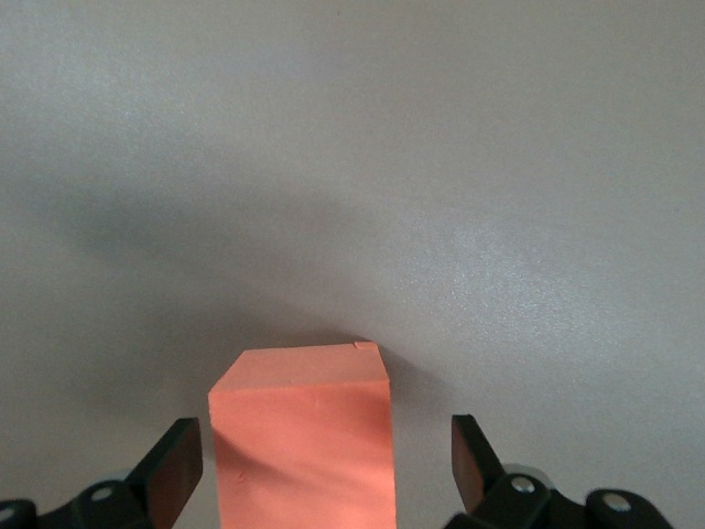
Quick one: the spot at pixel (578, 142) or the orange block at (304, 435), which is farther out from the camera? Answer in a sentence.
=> Of the orange block at (304, 435) and the spot at pixel (578, 142), the one farther from the camera is the spot at pixel (578, 142).
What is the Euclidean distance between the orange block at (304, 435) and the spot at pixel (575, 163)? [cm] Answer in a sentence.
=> The estimated distance from the spot at pixel (575, 163) to the orange block at (304, 435) is 17.0cm.
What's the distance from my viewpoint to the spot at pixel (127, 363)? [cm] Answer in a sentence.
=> The spot at pixel (127, 363) sits 19.9cm from the camera.
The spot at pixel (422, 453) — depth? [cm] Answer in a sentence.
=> From the lens, the spot at pixel (422, 453) is about 20.5cm away.
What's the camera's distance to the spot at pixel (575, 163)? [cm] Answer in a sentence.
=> The range from the camera to the spot at pixel (575, 163) is 20.0cm.
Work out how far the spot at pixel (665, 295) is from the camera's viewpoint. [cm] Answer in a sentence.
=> The range from the camera to the spot at pixel (665, 295) is 20.4cm.
